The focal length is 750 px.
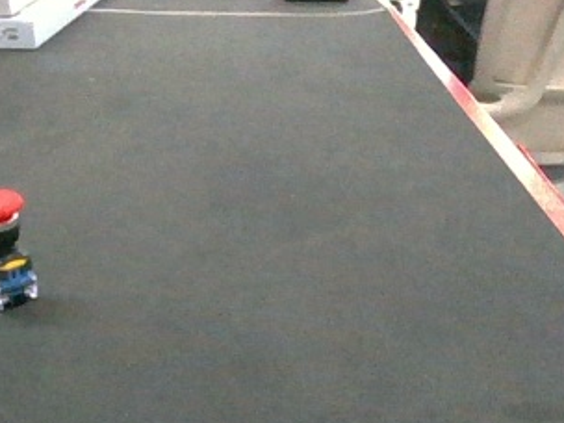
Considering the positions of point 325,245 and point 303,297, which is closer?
point 303,297

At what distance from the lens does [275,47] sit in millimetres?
1243

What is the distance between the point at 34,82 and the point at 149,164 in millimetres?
340

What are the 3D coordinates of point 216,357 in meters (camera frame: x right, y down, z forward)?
(-0.043, 0.095, 0.480)

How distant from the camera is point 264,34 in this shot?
1327 millimetres

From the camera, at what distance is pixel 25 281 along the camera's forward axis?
0.515 meters

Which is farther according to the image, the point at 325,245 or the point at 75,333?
the point at 325,245

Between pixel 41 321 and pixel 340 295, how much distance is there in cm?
21.8

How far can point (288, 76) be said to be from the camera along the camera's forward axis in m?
1.097

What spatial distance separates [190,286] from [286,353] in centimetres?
11.0

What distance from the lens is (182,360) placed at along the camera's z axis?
1.553 feet

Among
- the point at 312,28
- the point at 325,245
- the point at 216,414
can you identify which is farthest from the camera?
the point at 312,28

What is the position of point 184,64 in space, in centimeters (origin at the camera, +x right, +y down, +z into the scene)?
(-14.9, -22.0, 114.4)

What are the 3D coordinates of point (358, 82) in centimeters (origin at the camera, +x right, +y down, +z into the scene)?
(10.5, -17.8, 107.9)

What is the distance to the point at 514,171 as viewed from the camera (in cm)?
81.2

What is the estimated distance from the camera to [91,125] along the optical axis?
0.891 m

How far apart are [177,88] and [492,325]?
63.1 centimetres

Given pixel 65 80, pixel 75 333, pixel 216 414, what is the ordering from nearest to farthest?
pixel 216 414 < pixel 75 333 < pixel 65 80

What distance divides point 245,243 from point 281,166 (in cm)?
18.7

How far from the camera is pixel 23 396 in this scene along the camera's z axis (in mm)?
433

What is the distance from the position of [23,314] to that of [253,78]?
0.642 m

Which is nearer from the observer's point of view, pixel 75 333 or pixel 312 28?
pixel 75 333

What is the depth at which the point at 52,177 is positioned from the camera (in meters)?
0.746
